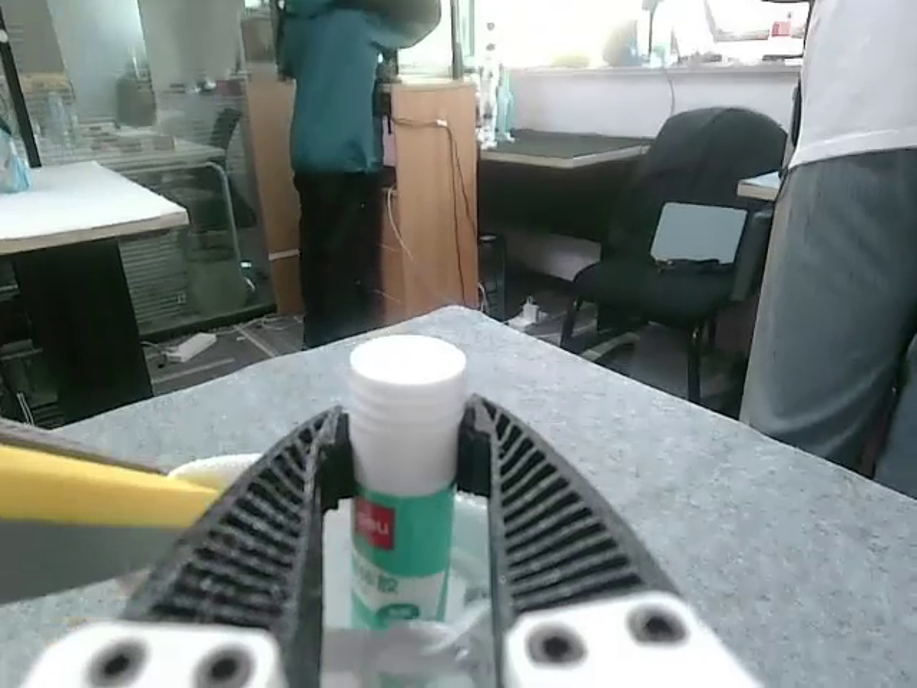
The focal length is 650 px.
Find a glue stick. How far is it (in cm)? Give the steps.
Position in the image: (409, 390)
Edge pixels: (357, 482), (453, 482)
Span in the image = 453 - 357 = 96 px
Physical span ~ 1.8 cm
Depth = focal length * physical span / span in the image = 650 * 1.8 / 96 = 12.2 cm
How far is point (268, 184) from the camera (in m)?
2.334
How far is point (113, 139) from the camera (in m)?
2.106
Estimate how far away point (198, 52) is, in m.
2.176
